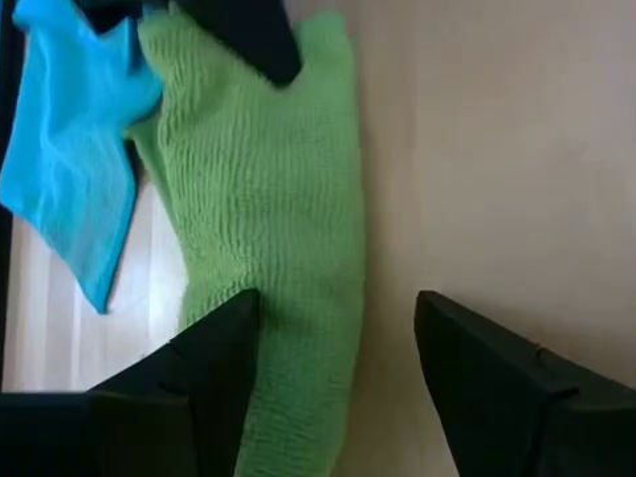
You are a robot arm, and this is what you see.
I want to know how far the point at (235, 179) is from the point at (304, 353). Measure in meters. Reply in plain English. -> The distance separating the point at (235, 179) and the point at (304, 353) is roughly 0.050 m.
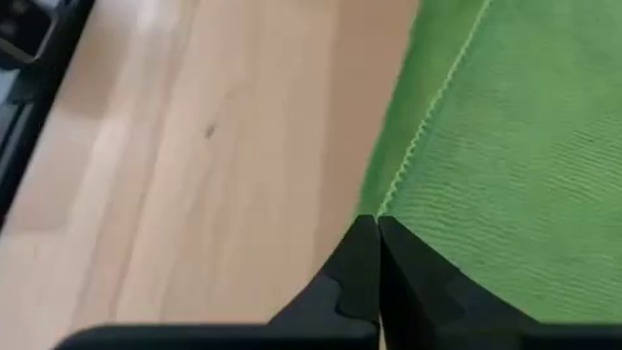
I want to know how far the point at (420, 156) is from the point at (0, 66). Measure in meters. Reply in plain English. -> The distance separating the point at (420, 156) and the point at (0, 66) is roughly 0.267 m.
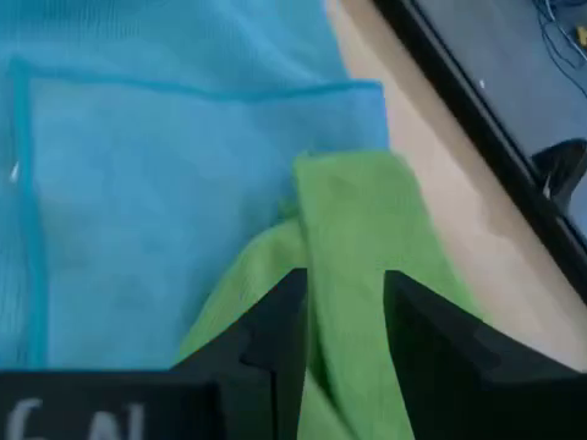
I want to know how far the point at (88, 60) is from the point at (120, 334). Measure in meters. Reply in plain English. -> The distance separating the point at (88, 60) and the point at (120, 334) is roughly 0.122 m.
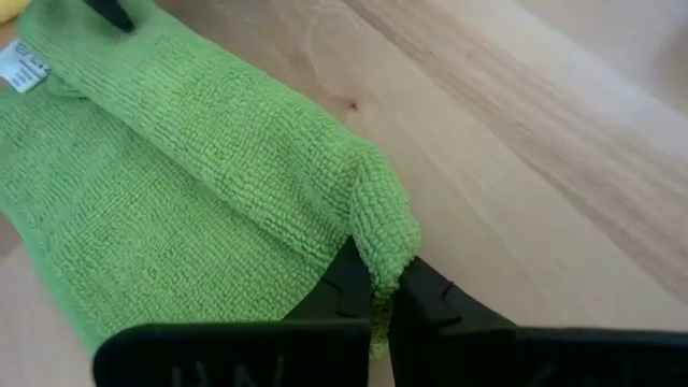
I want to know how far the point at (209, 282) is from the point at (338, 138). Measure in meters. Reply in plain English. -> The distance separating the point at (209, 282) and the point at (338, 138) is roughly 0.065 m.
